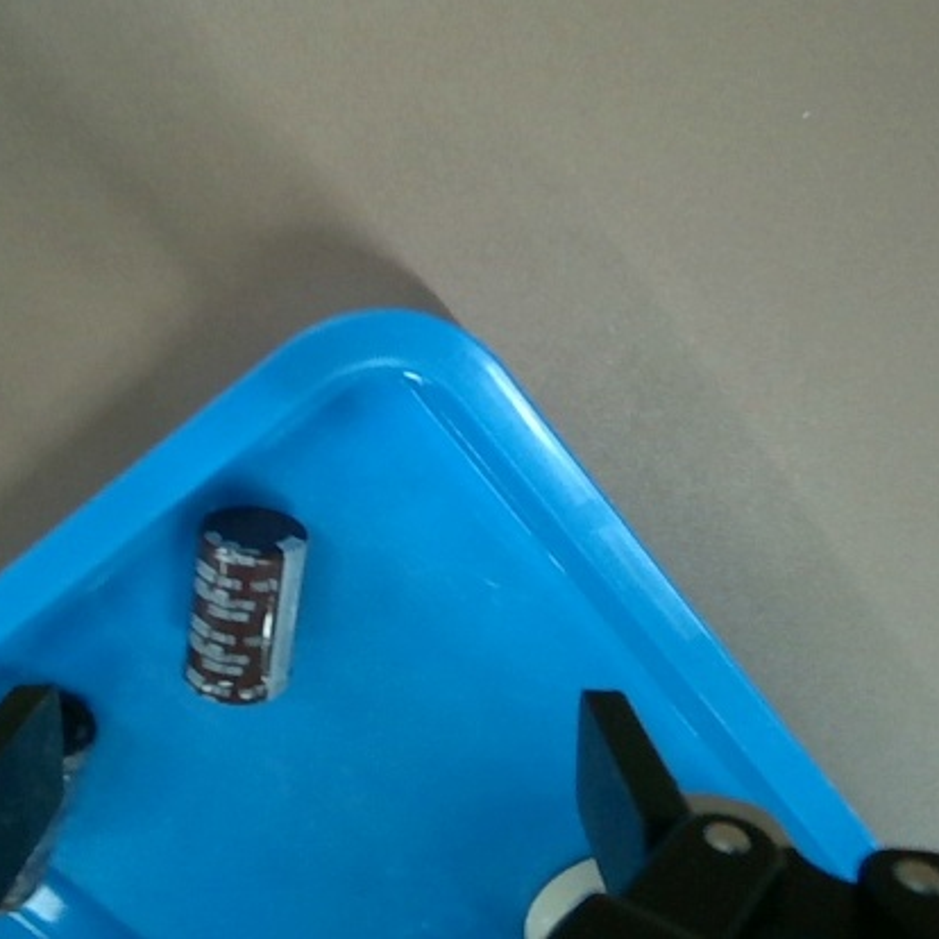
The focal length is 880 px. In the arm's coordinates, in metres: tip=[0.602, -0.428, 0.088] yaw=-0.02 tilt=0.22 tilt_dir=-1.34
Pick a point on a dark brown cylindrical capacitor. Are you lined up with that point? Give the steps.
Dark brown cylindrical capacitor: at (248, 547)
Going straight down, the gripper lands at: (319, 529)
Gap right in the image ≈ -0.017 m
Gap up in the image ≈ 0.008 m, after correcting for the viewing angle (in raw pixels, the point is below the landing spot)
Image right, in the arm's axes = (cos(yaw), sin(yaw)) = (cos(-0.02), sin(-0.02)) = (1.000, -0.020)
Image up, in the arm's axes = (-sin(yaw), cos(yaw)) = (0.020, 1.000)
Move = gap right × image right + gap up × image up = -0.017 × (1.000, -0.020) + 0.008 × (0.020, 1.000) = (-0.017, 0.008) m
New position = tip + move = (0.602, -0.428) + (-0.017, 0.008) = (0.585, -0.420) m
Distance to move = √((-0.017)² + 0.008²) = 0.019 m
Lined up (within 0.02 m)? 0.019 < 0.02, so yes
